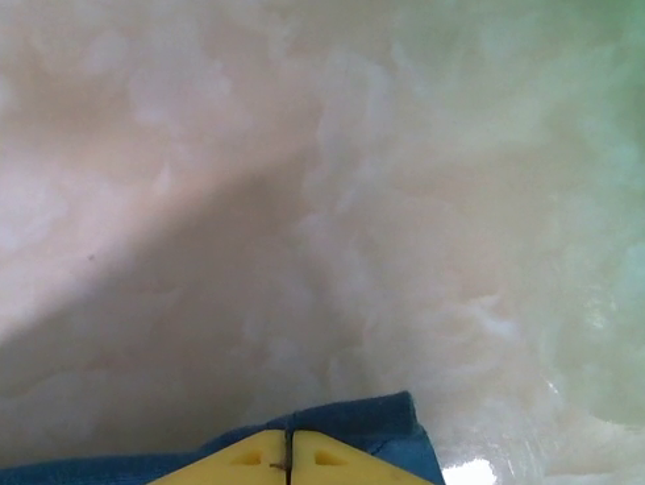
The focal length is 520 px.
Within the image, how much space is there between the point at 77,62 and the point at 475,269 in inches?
5.09

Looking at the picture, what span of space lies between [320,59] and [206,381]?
0.100 metres

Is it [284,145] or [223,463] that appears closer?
[223,463]

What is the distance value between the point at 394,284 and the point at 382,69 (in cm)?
6.2

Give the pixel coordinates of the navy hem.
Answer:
(379,415)

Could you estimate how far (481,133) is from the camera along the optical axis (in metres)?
0.155

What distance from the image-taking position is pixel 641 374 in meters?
0.169

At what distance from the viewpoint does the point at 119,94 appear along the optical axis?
0.468ft

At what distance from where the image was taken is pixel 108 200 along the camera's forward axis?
0.478 ft

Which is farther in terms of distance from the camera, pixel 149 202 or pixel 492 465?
pixel 492 465

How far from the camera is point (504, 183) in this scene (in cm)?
15.7

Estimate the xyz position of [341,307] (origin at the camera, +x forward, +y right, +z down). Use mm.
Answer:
(156, 6, 20)

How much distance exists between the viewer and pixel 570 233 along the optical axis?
16.1 centimetres

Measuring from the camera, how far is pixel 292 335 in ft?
0.511

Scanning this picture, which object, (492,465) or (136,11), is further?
(492,465)

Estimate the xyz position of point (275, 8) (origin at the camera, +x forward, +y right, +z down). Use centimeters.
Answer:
(14.5, -1.3, -6.4)

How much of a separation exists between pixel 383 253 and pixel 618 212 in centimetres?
7.2

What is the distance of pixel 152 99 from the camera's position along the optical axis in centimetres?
14.4
